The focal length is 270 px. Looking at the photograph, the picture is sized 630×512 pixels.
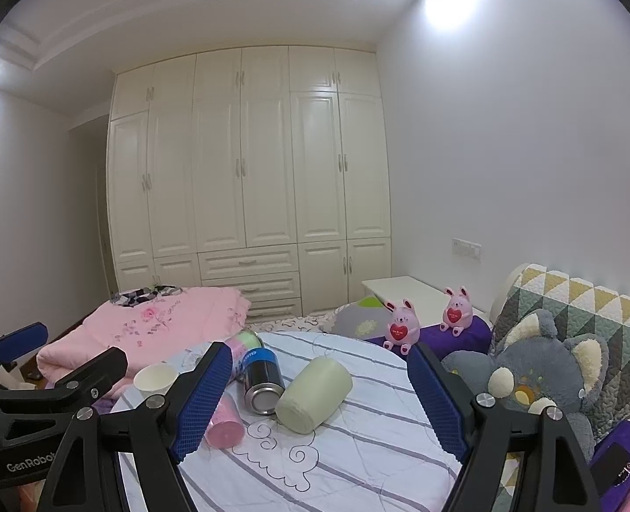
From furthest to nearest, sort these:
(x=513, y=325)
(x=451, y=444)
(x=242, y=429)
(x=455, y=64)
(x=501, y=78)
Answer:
1. (x=455, y=64)
2. (x=501, y=78)
3. (x=513, y=325)
4. (x=242, y=429)
5. (x=451, y=444)

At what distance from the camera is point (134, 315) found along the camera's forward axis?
1.143 m

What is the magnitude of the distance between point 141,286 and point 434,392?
2354mm

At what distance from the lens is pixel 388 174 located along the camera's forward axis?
2.147m

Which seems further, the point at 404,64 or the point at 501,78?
the point at 404,64

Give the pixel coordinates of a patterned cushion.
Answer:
(587, 309)

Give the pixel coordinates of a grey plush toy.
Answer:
(543, 384)

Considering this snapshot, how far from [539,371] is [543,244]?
0.569m

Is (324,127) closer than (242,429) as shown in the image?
No

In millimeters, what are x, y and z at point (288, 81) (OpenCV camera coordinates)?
(-222, -1434, 1884)

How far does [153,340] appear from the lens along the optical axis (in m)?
0.902

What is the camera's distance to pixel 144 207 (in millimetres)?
1841

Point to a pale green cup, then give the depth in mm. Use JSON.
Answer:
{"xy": [315, 395], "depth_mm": 321}

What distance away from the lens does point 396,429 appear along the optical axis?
11.80 inches

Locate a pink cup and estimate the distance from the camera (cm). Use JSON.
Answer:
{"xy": [224, 425], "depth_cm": 27.4}

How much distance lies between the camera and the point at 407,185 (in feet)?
6.138

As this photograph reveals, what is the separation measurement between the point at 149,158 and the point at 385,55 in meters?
2.110

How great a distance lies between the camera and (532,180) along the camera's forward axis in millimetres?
812

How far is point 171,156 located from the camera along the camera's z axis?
1823 millimetres

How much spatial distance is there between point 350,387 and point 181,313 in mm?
1085

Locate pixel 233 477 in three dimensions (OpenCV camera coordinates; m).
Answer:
(-0.099, 0.256, 0.229)

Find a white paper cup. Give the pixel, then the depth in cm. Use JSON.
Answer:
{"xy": [156, 378], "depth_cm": 32.5}
